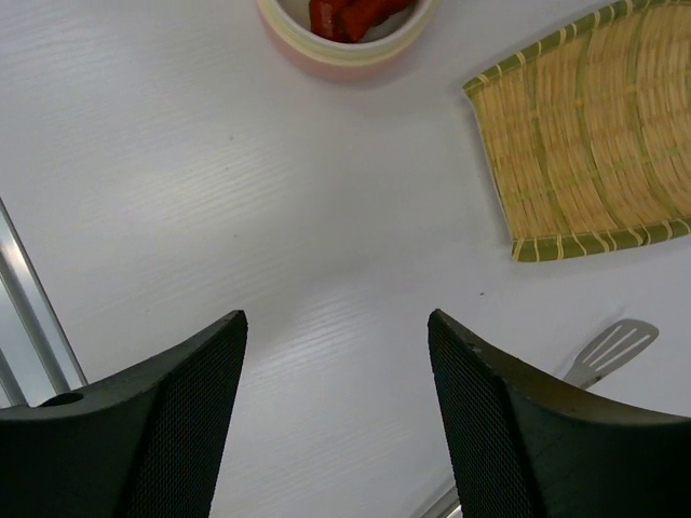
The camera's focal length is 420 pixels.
How far back from the lens is the surface at (469, 135) (cm)? Tell me briefly.
Roughly 30.9 centimetres.

Give me the range from the camera to the surface at (375, 43). [cm] Tell me briefly.
Estimated at 24.0 centimetres.

What depth does the camera see the surface at (486, 367) at (cm)? Tell me briefly.
That's 9.5 centimetres.

please estimate depth for the surface at (266, 177)
[cm] Tell me briefly.
Around 29.6 centimetres.

Of the two, the surface at (490, 408) and the surface at (509, 349), which one is farther back? Tell me briefly.
The surface at (509, 349), it's more distant.

What's the distance to the surface at (395, 282) from the camera position (cm)? Tell me briefly.
Depth: 31.4 centimetres.

